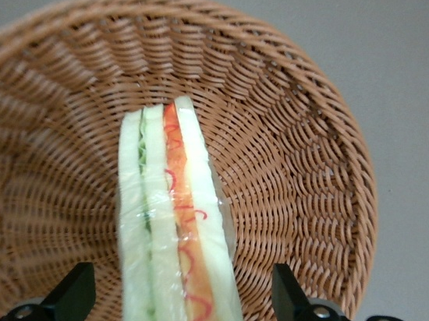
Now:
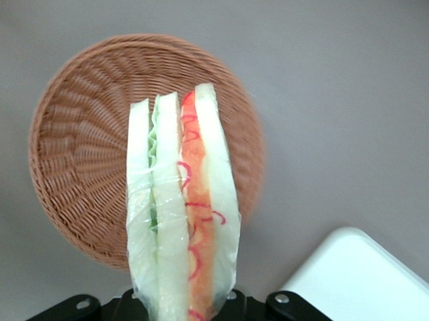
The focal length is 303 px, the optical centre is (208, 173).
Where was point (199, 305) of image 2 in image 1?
moved
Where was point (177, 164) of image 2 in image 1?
moved
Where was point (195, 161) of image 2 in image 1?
moved
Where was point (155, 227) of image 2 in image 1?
moved
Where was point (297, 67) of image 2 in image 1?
[403, 137]
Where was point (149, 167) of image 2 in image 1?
moved
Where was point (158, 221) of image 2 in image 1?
moved
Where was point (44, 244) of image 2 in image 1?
out of view
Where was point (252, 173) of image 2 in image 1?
[341, 299]
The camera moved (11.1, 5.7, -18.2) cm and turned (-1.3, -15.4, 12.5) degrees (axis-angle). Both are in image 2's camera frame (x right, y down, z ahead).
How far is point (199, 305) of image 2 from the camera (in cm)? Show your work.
Same point in image 1: it moved, so can't triangulate
Estimated depth: about 10.4 cm
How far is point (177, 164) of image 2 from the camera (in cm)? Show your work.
Same point in image 1: it moved, so can't triangulate
Estimated depth: about 13.2 cm
